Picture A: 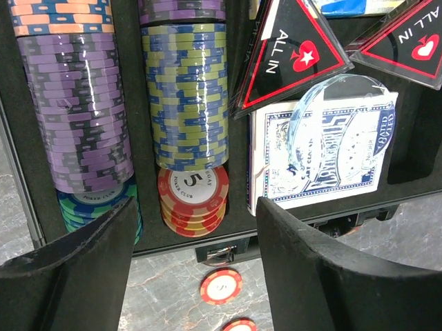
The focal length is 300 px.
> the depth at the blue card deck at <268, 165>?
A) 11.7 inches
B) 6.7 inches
B
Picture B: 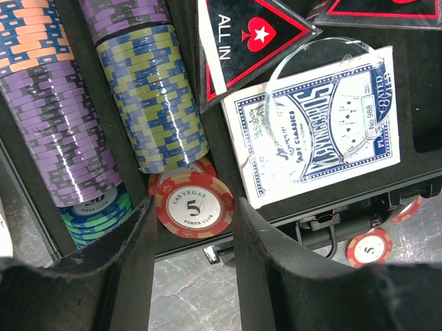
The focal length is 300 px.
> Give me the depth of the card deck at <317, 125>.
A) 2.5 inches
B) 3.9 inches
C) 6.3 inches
C
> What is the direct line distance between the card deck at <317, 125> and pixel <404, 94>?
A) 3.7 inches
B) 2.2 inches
B
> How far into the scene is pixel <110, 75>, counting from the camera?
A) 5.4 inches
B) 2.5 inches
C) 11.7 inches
A
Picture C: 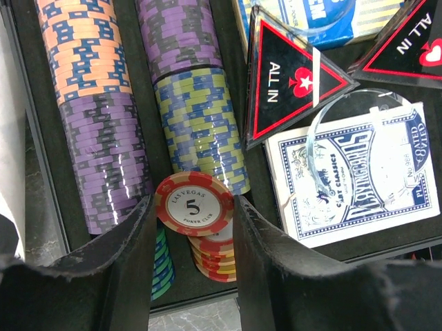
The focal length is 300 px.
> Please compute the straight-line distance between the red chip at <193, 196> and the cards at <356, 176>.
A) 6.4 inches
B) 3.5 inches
B
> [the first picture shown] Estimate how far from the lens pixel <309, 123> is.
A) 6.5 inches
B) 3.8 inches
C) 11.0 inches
A
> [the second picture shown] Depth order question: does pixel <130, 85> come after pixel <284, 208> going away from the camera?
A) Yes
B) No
B
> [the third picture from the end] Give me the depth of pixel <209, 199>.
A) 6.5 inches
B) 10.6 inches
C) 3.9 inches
A
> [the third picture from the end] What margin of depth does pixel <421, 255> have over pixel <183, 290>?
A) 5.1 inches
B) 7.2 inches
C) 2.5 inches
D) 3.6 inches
D
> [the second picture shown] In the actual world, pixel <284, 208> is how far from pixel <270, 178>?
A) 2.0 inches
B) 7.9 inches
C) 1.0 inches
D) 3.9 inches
C
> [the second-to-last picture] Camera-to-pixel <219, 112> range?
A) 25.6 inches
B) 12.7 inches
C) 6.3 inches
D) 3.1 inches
C
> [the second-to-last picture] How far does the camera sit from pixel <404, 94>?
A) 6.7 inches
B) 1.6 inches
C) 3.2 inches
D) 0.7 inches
A
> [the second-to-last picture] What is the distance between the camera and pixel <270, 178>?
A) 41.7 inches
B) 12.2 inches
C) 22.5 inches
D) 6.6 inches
D
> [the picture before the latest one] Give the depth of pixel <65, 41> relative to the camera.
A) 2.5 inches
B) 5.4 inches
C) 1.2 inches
B
